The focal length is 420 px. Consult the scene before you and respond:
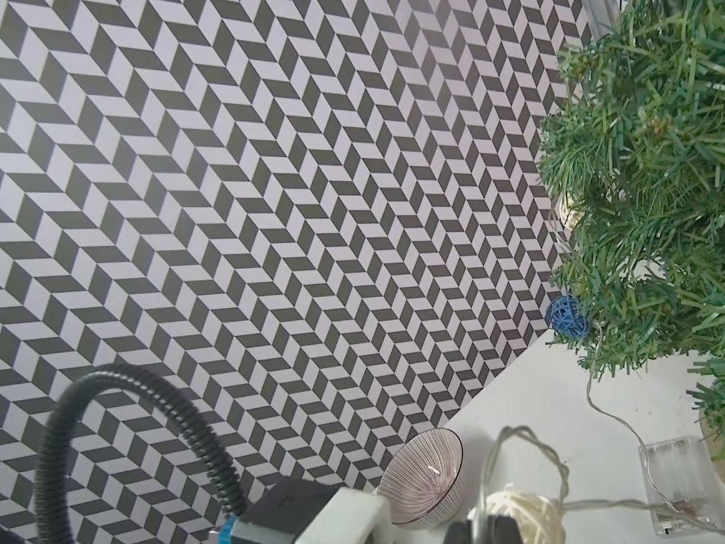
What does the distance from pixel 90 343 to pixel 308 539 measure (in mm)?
474

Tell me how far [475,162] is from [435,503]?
16.45 inches

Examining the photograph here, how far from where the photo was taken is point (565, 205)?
259mm

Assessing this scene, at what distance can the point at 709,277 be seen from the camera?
0.19 m

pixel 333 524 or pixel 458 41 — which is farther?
pixel 458 41

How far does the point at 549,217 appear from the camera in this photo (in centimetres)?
63.0

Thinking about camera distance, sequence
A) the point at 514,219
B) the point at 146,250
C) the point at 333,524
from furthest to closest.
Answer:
the point at 514,219 → the point at 146,250 → the point at 333,524

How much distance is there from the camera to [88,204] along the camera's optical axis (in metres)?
0.49

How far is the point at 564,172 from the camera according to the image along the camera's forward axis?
247 mm

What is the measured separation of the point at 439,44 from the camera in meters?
0.54

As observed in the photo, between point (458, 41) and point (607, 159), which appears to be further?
point (458, 41)

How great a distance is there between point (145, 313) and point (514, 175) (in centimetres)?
51.2

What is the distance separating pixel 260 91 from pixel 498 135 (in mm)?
319

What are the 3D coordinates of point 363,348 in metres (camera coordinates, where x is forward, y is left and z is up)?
(0.594, -0.007, -0.101)

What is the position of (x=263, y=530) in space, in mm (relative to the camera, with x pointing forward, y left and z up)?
(136, 30, -77)

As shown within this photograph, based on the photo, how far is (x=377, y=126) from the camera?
1.786ft

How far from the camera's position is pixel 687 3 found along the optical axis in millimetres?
173

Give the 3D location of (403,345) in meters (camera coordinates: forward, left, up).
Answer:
(0.610, -0.066, -0.102)

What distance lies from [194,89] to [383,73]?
21.4 cm

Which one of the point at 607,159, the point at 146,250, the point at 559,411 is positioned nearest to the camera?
the point at 607,159

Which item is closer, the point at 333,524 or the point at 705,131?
the point at 333,524

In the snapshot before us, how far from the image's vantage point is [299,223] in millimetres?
543

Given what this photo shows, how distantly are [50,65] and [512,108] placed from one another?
522mm
